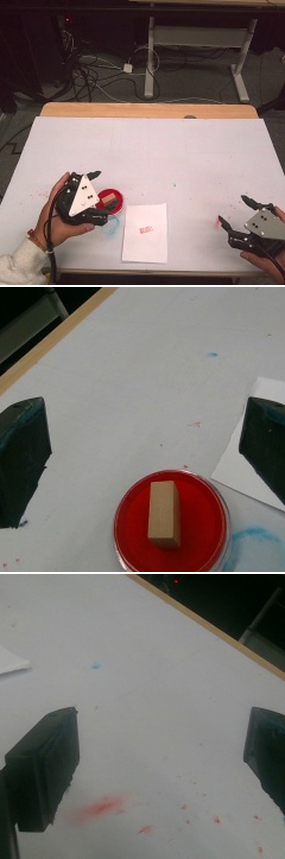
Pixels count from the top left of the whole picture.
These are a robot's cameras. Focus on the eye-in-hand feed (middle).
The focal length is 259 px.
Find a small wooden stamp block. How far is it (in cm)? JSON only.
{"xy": [164, 514], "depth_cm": 15.2}
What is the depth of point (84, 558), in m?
0.191
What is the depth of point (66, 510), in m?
0.224
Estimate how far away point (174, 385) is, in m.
0.273
